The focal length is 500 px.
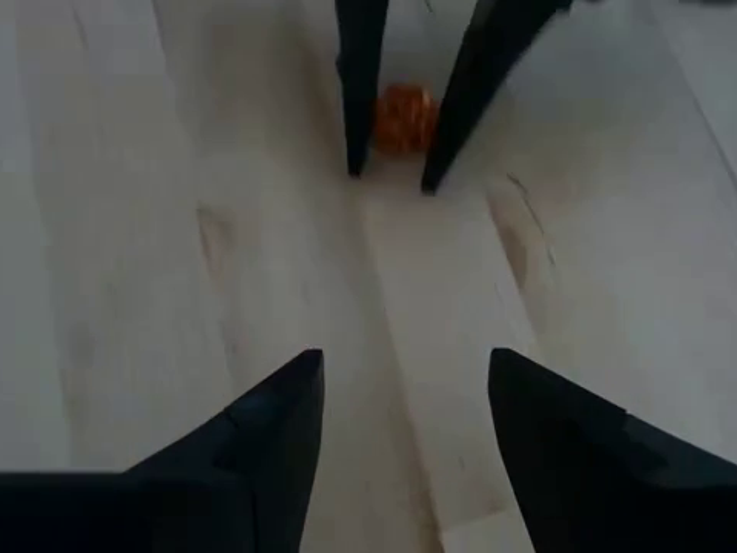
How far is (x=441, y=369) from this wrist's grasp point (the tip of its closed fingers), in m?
0.040

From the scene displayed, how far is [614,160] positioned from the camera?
0.567 ft

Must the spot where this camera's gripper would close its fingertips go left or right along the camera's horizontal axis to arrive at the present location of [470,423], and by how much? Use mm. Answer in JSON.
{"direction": "right", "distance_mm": 20}

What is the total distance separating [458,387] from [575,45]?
0.135m

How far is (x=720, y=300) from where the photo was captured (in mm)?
161

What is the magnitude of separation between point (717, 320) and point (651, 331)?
2.3cm

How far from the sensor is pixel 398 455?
139 millimetres

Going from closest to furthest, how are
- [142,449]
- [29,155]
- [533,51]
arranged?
[142,449] → [29,155] → [533,51]

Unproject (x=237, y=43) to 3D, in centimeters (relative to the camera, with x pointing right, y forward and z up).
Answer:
(-4.6, 17.4, 8.1)

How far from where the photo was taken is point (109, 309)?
14.4cm

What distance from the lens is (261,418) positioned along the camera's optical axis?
0.232 ft

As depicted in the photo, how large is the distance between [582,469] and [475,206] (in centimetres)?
10.5

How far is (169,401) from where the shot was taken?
0.138m

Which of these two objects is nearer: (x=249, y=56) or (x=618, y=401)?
(x=618, y=401)

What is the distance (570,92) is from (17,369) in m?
0.198

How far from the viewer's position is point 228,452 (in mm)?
61

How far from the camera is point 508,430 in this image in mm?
98

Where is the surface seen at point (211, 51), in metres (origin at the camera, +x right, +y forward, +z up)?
(-0.055, 0.172, 0.078)

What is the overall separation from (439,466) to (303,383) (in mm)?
72

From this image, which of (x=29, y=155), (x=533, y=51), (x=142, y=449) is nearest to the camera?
(x=142, y=449)

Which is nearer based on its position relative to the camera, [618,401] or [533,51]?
[618,401]

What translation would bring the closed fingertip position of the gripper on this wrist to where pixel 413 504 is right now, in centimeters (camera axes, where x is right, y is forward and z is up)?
(0.3, 2.7, -4.3)

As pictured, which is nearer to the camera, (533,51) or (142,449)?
(142,449)

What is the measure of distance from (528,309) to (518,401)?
0.066 meters

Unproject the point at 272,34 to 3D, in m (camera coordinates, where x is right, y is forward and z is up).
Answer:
(-0.034, 0.176, 0.086)

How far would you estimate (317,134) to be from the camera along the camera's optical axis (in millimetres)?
166

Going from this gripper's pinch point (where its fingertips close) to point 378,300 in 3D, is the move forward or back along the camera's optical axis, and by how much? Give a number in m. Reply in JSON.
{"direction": "forward", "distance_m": 0.042}
